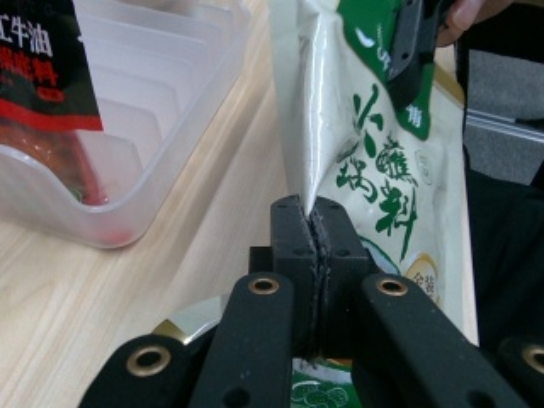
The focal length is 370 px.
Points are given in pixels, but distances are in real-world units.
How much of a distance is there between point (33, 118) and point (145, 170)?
0.178 ft

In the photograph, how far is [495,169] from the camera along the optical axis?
1.226 m

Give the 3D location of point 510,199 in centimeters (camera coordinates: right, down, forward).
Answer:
(22.8, -0.4, 35.0)

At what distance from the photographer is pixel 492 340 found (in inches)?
10.63

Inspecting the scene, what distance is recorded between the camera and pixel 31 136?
0.176m

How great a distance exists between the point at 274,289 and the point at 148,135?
0.778ft

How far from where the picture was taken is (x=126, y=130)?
11.05 inches

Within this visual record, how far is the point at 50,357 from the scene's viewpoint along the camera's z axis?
0.182 meters

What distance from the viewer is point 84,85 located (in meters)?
0.152

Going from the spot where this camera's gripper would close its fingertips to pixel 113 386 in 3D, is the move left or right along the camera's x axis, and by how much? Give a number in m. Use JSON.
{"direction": "left", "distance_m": 0.032}

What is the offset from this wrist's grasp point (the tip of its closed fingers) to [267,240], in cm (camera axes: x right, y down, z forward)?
(-1.2, 1.5, 11.7)

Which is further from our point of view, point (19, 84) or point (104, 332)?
point (104, 332)

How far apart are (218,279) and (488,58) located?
6.037ft

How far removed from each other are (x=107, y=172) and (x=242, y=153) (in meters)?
0.106

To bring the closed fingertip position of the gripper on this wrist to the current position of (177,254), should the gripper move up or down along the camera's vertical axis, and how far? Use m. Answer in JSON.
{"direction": "down", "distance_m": 0.022}

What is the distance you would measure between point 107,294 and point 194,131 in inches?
4.69

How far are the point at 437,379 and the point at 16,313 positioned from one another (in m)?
0.217

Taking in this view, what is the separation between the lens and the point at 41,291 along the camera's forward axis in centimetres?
20.2

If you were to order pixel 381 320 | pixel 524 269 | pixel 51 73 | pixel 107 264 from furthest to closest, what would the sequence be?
pixel 524 269
pixel 107 264
pixel 51 73
pixel 381 320

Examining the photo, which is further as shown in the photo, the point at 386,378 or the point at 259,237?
the point at 259,237

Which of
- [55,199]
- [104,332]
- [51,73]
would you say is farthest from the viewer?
[104,332]

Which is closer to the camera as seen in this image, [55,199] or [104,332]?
[55,199]

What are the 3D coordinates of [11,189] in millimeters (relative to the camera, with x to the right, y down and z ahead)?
(-127, -7, 178)

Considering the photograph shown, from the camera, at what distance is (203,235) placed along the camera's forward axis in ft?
0.756

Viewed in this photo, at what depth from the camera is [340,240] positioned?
0.086 meters

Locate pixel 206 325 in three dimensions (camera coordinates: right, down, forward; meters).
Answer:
(-0.012, 0.023, 0.070)

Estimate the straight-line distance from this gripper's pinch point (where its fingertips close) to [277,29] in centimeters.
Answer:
6.9
